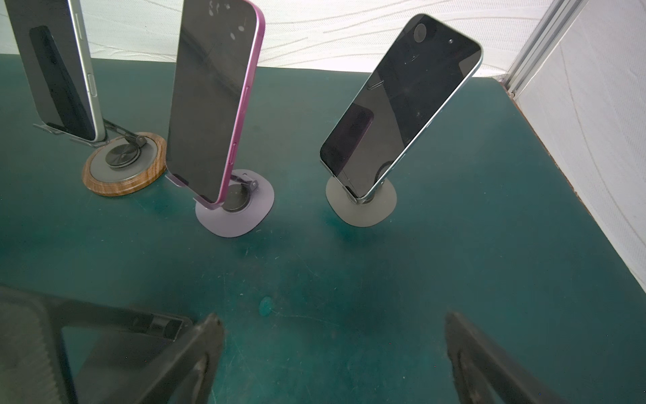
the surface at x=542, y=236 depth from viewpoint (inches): 10.2
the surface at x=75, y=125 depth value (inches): 8.4
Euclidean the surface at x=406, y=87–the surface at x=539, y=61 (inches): 16.6
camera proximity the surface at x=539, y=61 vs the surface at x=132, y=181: surface at x=132, y=181
